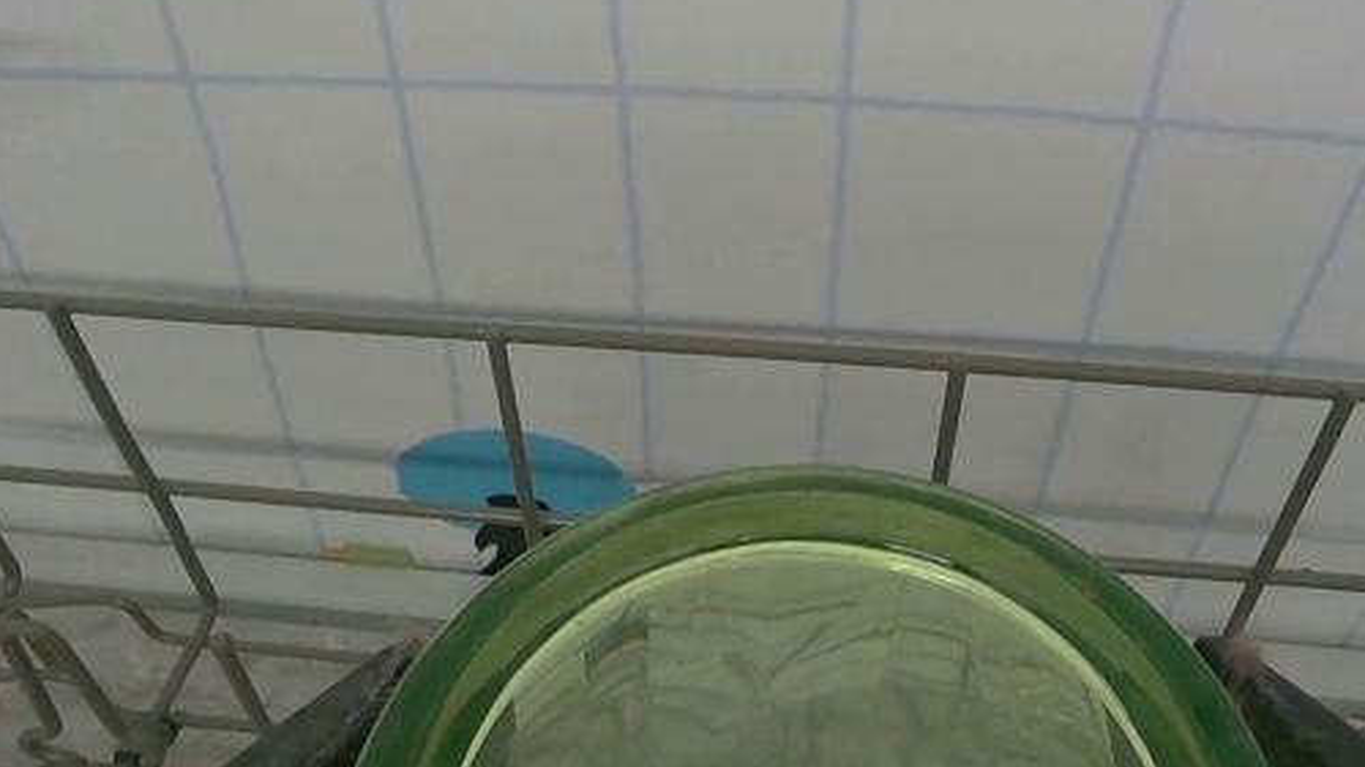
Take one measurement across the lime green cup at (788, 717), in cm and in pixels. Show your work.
True span: about 6.4 cm
Opposite edges: (380, 717), (1238, 717)
Span in the image = 1238 - 380 = 858 px
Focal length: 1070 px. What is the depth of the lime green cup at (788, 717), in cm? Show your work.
Depth = focal length * true span / span in the image = 1070 * 6.4 / 858 = 8.0 cm
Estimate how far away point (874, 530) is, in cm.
9.0
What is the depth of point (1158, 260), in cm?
31.0
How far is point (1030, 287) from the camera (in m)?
0.320
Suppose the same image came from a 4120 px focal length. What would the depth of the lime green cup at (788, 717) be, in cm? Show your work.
Depth = focal length * true span / span in the image = 4120 * 6.4 / 858 = 30.7 cm
